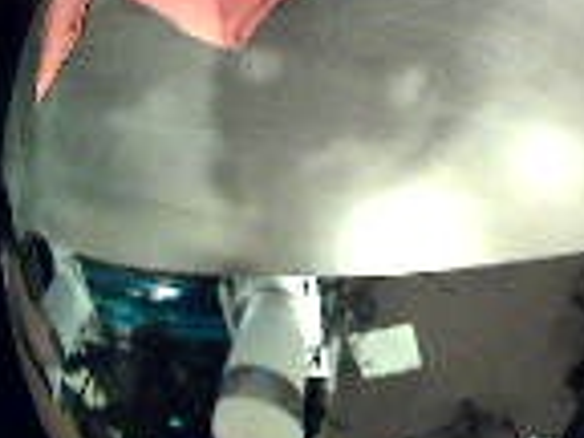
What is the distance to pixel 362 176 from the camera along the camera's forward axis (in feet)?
0.92

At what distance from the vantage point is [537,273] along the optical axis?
3.479 feet

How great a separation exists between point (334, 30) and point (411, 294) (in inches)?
45.75

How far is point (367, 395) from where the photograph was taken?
1.52 metres

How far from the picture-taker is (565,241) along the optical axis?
0.830ft

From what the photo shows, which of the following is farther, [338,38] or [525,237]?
[525,237]

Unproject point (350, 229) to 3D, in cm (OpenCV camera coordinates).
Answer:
(5.4, 0.9, 30.3)

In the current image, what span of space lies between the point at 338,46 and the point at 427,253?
20.7 cm

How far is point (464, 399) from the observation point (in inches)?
57.58

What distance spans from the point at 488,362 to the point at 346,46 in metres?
1.66

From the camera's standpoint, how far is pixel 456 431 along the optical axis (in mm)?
1612

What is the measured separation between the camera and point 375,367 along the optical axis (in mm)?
1404

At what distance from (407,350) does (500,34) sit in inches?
55.57

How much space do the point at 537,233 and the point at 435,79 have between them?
20.1 cm

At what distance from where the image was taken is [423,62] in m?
0.23

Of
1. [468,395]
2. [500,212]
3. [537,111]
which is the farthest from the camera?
[468,395]

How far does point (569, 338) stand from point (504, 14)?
1845 mm

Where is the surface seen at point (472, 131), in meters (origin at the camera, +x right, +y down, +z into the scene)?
(0.148, -0.080, 0.239)

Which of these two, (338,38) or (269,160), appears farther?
(269,160)

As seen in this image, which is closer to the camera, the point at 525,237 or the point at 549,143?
the point at 549,143

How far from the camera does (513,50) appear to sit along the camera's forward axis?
0.658ft

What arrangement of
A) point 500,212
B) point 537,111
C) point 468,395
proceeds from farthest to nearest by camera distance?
1. point 468,395
2. point 500,212
3. point 537,111

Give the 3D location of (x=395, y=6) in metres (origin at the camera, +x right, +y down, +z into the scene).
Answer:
(0.057, -0.169, 0.221)
